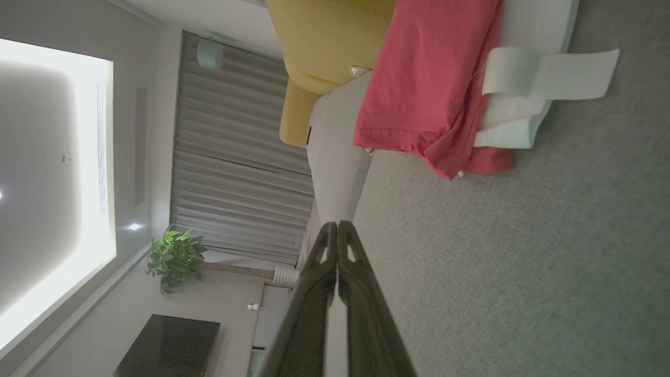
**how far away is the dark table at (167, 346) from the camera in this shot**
Around 2.44 m.

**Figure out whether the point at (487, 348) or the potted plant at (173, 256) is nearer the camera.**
The point at (487, 348).

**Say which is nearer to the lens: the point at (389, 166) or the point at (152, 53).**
The point at (389, 166).

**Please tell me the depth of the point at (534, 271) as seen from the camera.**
Around 0.13 m.

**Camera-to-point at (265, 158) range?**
Around 3.76 m.

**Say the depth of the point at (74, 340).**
Around 2.34 m.

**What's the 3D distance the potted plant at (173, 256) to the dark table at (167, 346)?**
Around 1.07 m.

